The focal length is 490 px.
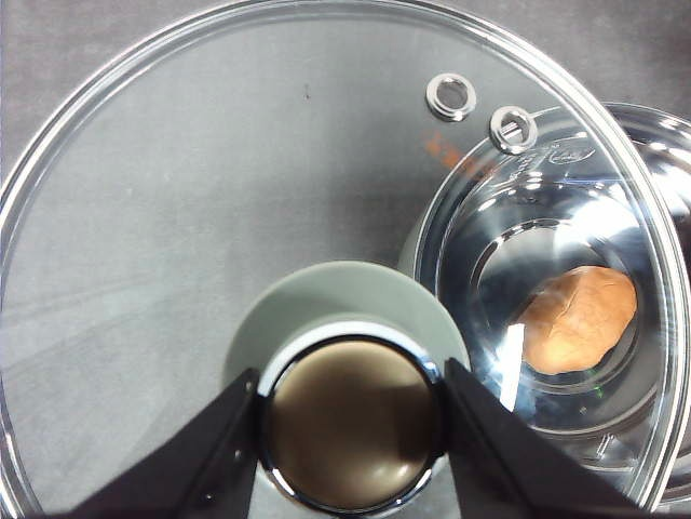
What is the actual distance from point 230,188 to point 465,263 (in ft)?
0.753

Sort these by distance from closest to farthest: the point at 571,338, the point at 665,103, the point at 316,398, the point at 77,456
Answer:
the point at 316,398, the point at 571,338, the point at 77,456, the point at 665,103

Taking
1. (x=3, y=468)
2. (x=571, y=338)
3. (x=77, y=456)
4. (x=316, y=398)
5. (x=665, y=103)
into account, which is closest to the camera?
(x=316, y=398)

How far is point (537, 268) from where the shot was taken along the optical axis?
0.406 metres

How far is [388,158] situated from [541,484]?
0.411m

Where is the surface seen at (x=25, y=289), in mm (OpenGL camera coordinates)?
(-306, -28, -451)

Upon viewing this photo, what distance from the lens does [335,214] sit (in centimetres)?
45.5

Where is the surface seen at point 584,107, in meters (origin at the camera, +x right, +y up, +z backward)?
(0.073, 0.049, -0.161)

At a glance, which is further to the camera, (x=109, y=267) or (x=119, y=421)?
(x=109, y=267)

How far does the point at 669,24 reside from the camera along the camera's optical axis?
480 millimetres

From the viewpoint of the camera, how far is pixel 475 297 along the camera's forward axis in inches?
15.50

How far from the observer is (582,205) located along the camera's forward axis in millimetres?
386

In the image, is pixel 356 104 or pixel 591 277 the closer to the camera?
pixel 591 277

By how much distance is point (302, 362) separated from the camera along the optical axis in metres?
0.104

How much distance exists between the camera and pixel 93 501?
0.070 m

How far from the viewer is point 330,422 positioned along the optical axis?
4.13 inches

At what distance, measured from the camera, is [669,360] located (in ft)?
0.570

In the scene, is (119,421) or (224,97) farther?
(224,97)

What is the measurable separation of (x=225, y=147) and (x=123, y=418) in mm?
260

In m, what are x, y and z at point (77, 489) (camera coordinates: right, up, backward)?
(-0.238, -0.194, -0.414)

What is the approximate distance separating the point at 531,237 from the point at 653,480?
10.30 inches

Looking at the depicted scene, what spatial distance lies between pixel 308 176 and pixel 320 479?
381 mm

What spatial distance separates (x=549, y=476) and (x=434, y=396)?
0.034m
